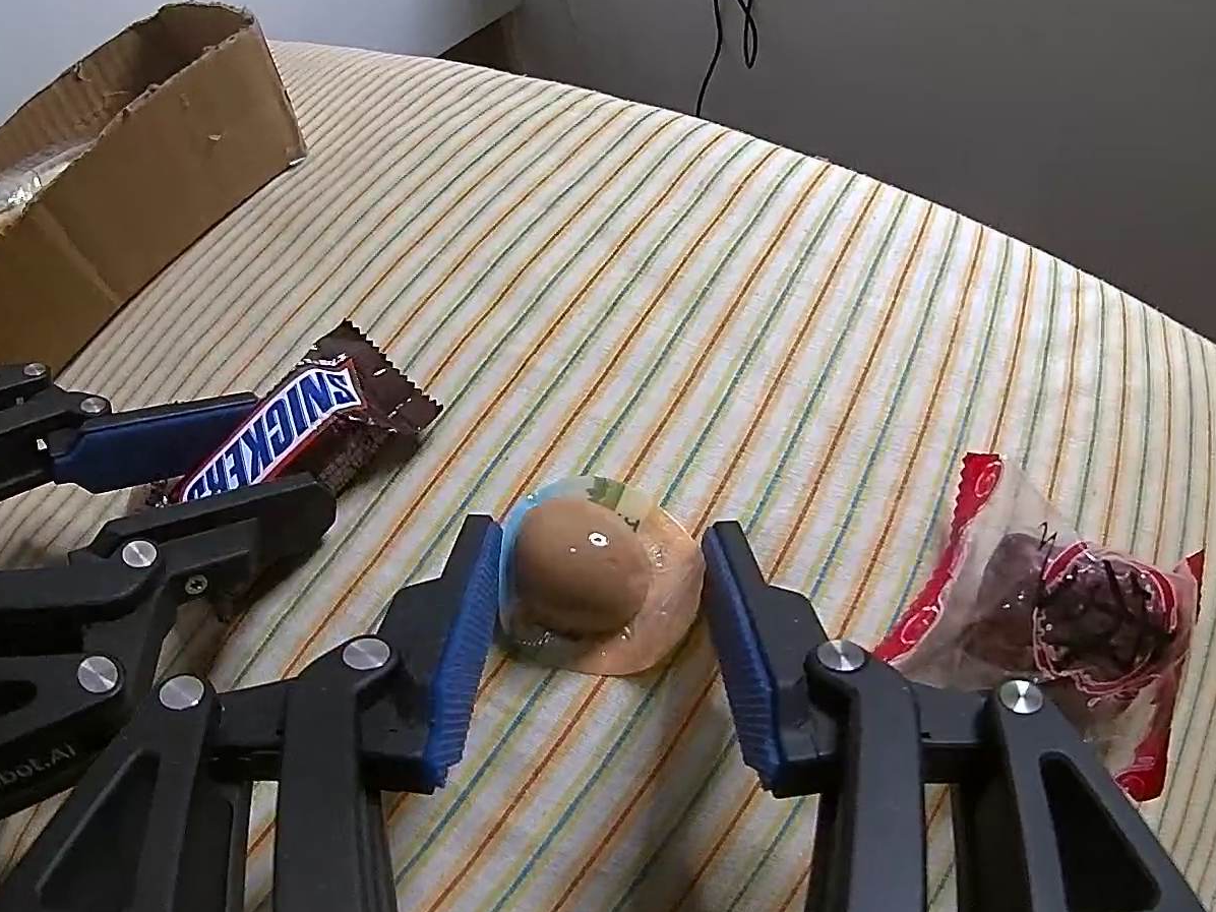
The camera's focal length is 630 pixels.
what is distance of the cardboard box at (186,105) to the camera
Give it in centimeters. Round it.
17

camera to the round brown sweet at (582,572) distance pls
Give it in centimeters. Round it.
11

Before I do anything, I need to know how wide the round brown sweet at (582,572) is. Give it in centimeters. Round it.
3

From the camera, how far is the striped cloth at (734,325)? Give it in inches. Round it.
6

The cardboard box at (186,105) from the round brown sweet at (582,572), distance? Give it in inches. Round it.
8

